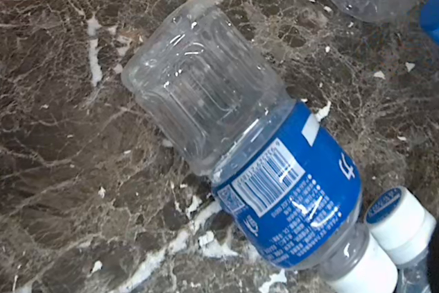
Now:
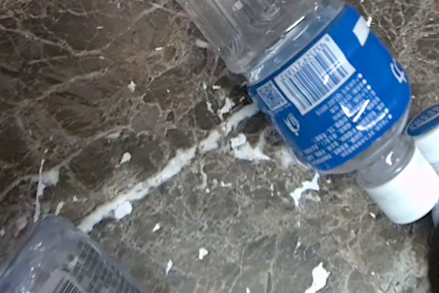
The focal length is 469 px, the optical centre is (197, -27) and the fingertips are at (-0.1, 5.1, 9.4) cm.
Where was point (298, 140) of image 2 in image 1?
[258, 240]
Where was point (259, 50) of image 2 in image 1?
[217, 154]
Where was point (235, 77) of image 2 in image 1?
[199, 176]
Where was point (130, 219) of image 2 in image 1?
out of view
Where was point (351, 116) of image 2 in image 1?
[303, 216]
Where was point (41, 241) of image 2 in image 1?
out of view
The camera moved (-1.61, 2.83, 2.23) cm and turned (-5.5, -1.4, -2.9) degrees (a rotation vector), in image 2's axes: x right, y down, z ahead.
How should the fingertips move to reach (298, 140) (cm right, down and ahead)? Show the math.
Match in image 1: (258, 240)
Lens distortion: small, but non-square pixels can throw off triangulation
Estimated depth ≈ 20.8 cm
Right of the camera ≈ 4.5 cm
Down from the camera ≈ 6.9 cm
Offset = (right, down, depth) − fingertips = (4.5, 6.9, 20.8) − (-0.1, 5.1, 9.4) = (4.6, 1.8, 11.4) cm
Between the fingers? no
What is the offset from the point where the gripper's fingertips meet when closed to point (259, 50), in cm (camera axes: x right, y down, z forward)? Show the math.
Match in image 1: (217, 154)
Lens distortion: small, but non-square pixels can throw off triangulation
Estimated depth ≈ 20.6 cm
Right of the camera ≈ 2.7 cm
Down from the camera ≈ 3.2 cm
Offset = (right, down, depth) − fingertips = (2.7, 3.2, 20.6) − (-0.1, 5.1, 9.4) = (2.8, -1.9, 11.2) cm
Between the fingers? no
